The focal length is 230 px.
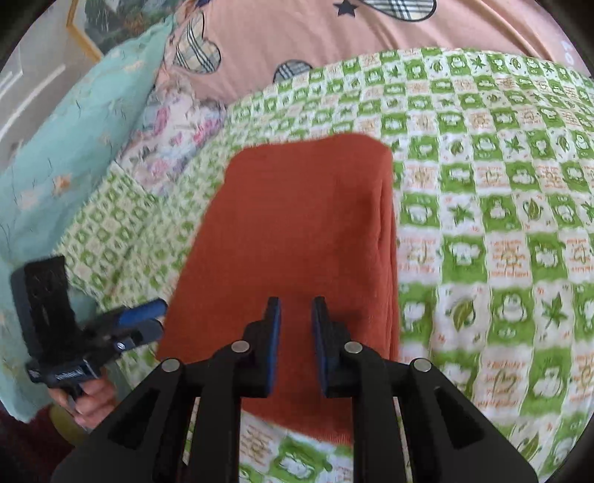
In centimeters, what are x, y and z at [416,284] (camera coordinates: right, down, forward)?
(9.2, 3.1, 15.2)

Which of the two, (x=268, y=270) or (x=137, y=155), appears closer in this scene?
(x=268, y=270)

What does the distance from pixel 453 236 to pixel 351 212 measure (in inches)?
3.59

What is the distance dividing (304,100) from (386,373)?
0.466 meters

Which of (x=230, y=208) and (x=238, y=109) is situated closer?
(x=230, y=208)

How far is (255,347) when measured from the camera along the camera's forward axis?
0.269 feet

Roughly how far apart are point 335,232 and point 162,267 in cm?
31.2

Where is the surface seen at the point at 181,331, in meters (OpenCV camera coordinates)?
(-0.115, 0.089, 0.197)

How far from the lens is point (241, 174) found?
0.288 m

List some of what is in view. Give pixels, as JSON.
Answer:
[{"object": "teal pillow", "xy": [63, 149]}]

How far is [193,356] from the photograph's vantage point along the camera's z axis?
17.6 cm

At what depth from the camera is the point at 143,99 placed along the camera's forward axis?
46.7 cm

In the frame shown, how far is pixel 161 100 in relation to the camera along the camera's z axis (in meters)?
0.519

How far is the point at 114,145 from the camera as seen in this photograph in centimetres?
44.6

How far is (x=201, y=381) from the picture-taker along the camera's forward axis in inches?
2.56

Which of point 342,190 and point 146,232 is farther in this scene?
point 146,232

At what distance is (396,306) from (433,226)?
0.080m

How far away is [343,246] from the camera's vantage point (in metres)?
0.163
